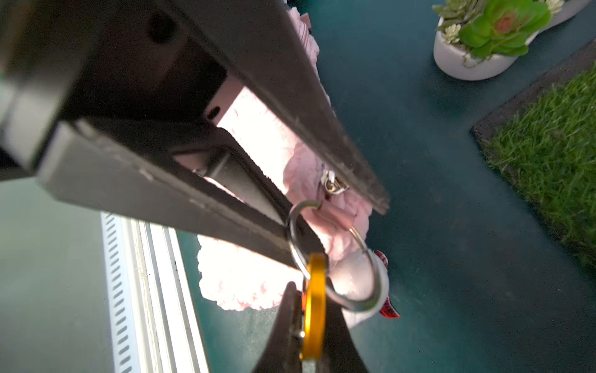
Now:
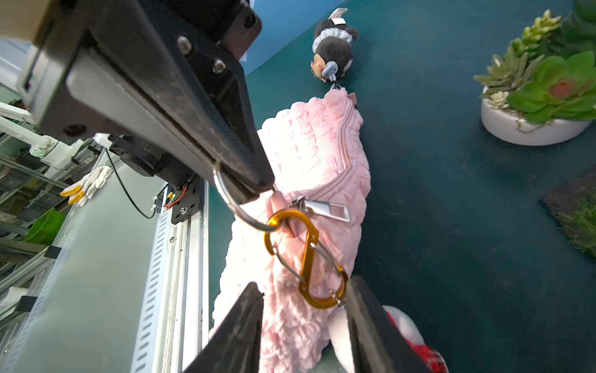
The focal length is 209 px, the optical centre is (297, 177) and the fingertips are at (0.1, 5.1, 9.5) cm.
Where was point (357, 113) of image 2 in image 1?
[312, 40]
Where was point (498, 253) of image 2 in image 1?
[434, 175]
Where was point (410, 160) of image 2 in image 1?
[367, 96]
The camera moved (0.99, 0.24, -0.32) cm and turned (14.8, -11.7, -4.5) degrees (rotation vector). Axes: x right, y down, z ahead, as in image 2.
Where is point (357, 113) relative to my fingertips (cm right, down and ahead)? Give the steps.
Match in image 1: (312, 40)
Lens distortion: small
Without the rotation = (312, 40) rotated by (-14.8, 11.7, 4.5) degrees = (360, 107)
Parallax in y = 107 − 113 = -6 px, too small to triangulate
Depth ≈ 26.1 cm
Right of the camera ≈ 7.4 cm
Down from the camera ≈ -7.4 cm
From the fingertips = (right, down, depth) − fingertips = (7.4, -7.4, 26.1) − (0.1, 5.1, 9.5) = (7.3, -12.5, 16.6) cm
Would the fingertips close on that exact spot? no
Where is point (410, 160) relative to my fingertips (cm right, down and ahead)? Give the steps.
Match in image 1: (367, 96)
Lens distortion: small
Without the rotation = (367, 96) rotated by (-14.8, 11.7, 4.5) degrees = (417, 157)
Parallax in x = 417 − 410 = 7 px, too small to triangulate
Depth ≈ 25.5 cm
Right of the camera ≈ 13.8 cm
Down from the camera ≈ -1.9 cm
From the fingertips = (right, down, depth) − fingertips = (13.8, -1.9, 25.5) − (0.1, 5.1, 9.5) = (13.7, -7.0, 16.0) cm
Would the fingertips close on that exact spot? no
